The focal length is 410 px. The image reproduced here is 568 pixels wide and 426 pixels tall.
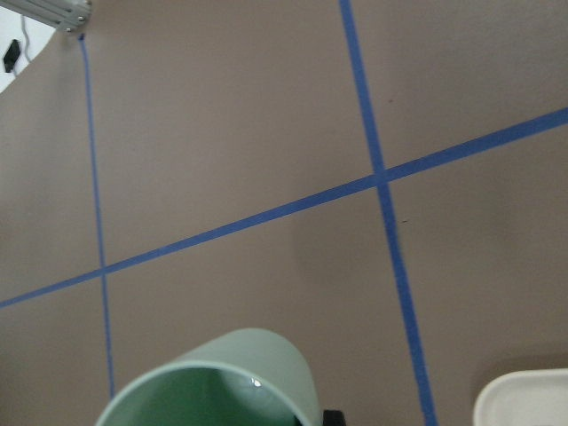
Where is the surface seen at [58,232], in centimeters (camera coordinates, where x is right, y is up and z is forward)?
(-28.7, -2.7, 51.9)

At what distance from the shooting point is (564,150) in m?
0.251

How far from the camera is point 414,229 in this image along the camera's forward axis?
29.2cm

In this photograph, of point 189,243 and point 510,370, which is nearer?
point 510,370

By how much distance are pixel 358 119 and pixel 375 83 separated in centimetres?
2.9

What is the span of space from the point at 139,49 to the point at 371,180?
30.1cm

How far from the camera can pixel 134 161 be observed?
1.457 ft

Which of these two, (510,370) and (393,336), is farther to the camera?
(393,336)

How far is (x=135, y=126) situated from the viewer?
444 mm

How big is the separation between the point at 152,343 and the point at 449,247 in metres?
0.310

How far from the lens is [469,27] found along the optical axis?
10.96 inches

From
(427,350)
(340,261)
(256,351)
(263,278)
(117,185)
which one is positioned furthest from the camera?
(117,185)

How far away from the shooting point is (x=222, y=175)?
38.2 cm

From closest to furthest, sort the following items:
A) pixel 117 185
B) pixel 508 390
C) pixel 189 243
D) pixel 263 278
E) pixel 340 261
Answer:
pixel 508 390 < pixel 340 261 < pixel 263 278 < pixel 189 243 < pixel 117 185

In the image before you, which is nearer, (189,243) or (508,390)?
(508,390)

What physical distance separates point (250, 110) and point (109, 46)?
0.225 meters

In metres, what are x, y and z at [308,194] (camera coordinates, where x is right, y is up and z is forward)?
(0.020, 0.014, 0.339)

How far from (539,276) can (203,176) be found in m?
0.285

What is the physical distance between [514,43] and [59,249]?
526 millimetres

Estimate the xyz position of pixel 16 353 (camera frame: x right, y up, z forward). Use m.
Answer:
(-0.369, -0.196, 0.562)

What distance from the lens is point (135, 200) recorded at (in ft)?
1.454

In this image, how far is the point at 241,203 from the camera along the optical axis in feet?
1.222

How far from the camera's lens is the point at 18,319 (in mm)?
561
